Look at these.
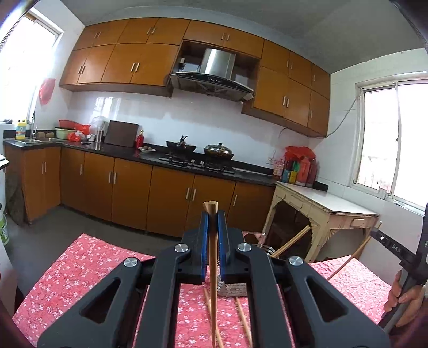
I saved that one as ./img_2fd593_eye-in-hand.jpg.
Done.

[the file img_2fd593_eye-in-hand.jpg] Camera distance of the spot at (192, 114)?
1.80m

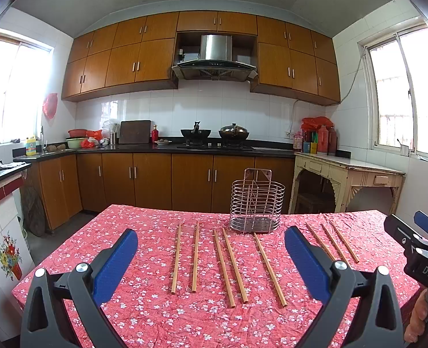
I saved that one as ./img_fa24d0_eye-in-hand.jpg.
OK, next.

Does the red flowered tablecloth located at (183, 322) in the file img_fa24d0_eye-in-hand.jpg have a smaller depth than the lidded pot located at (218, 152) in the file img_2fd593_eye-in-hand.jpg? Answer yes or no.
yes

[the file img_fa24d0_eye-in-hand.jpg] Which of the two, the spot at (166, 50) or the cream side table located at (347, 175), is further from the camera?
the spot at (166, 50)

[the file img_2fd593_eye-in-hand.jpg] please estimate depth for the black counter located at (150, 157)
1.43m

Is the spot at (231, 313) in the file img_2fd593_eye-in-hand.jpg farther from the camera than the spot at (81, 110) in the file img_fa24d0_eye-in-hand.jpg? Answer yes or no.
no

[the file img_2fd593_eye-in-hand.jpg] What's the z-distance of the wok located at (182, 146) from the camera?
1.46m

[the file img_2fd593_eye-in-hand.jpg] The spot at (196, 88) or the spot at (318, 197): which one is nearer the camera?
the spot at (318, 197)

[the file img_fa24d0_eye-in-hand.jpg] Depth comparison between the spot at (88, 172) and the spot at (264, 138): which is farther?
the spot at (264, 138)

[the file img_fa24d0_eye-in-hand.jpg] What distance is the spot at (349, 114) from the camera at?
1.49m

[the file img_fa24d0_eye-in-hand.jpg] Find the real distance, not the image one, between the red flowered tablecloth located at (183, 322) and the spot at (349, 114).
2.23m

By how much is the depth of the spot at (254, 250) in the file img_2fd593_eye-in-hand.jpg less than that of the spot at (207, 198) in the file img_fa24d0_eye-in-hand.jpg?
1.52m

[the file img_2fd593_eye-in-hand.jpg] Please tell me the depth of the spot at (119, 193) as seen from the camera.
1.31m

